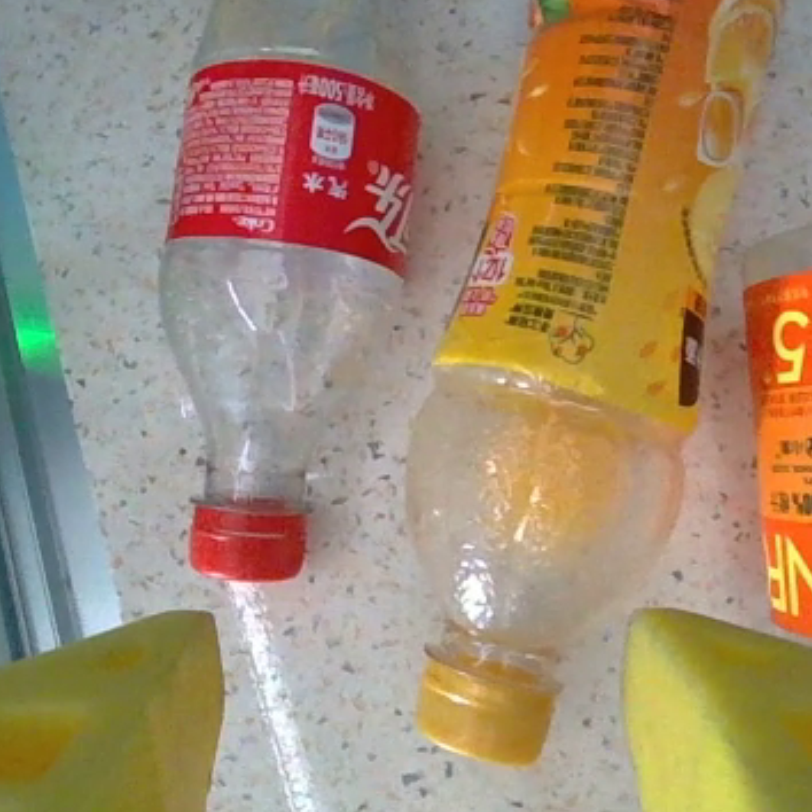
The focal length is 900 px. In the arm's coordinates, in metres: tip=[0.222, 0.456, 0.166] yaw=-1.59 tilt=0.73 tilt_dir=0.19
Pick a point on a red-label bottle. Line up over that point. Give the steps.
Red-label bottle: at (294, 184)
Going straight down, the gripper lands at: (508, 601)
Offset right in the picture ≈ -0.048 m
Offset up in the picture ≈ 0.096 m
Picture right, in the arm's axes = (cos(yaw), sin(yaw)) = (cos(-1.59), sin(-1.59)) = (-0.019, -1.000)
Picture up, in the arm's axes = (-sin(yaw), cos(yaw)) = (1.000, -0.019)
Move = offset right × picture right + offset up × picture up = -0.048 × (-0.019, -1.000) + 0.096 × (1.000, -0.019) = (0.097, 0.046) m
Goal = tip + move = (0.222, 0.456) + (0.097, 0.046) = (0.319, 0.502) m
Distance to move = √(0.097² + 0.046²) = 0.107 m
Lined up before moving (within 0.02 m)? 0.107 ≥ 0.02, so no
